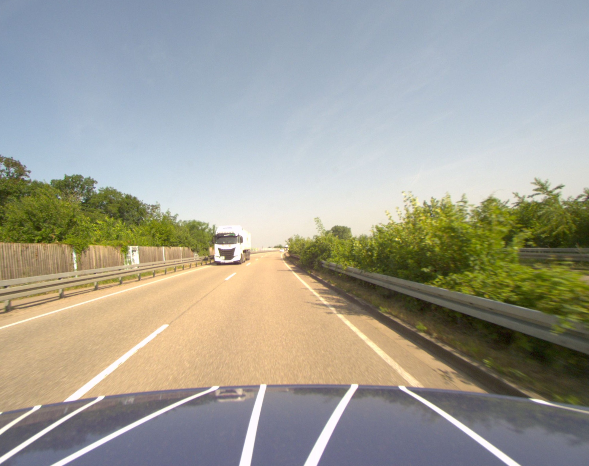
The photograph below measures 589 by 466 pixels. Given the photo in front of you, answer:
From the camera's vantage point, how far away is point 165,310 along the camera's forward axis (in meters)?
7.12

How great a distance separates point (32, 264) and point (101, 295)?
3.58 metres

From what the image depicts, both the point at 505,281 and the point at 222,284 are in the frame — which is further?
the point at 222,284

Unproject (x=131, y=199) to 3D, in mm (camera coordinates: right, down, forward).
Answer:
(-34978, -7115, 54035)

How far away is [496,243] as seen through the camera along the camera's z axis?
516cm

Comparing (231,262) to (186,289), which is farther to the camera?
(231,262)

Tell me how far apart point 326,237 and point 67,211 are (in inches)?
590

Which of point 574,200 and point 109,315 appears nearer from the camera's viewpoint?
point 109,315

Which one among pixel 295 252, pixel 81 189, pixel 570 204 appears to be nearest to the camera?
pixel 570 204

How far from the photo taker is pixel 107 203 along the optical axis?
172ft

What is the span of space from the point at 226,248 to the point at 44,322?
1960 centimetres

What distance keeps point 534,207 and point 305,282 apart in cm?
1537

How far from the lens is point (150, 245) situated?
73.6ft

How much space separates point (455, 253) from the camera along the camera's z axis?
5.18 meters

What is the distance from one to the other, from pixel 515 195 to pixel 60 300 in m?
26.5

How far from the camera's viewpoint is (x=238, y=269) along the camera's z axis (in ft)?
69.3

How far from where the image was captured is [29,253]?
9967mm

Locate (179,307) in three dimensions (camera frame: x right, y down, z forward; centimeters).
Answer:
(-342, 219, 748)

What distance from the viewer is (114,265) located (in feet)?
52.9

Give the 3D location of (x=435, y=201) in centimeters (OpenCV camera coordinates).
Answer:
(1561, -339, 3319)

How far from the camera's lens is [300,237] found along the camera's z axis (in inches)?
1505

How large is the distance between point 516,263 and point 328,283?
6777 millimetres

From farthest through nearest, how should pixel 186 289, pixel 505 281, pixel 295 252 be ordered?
1. pixel 295 252
2. pixel 186 289
3. pixel 505 281
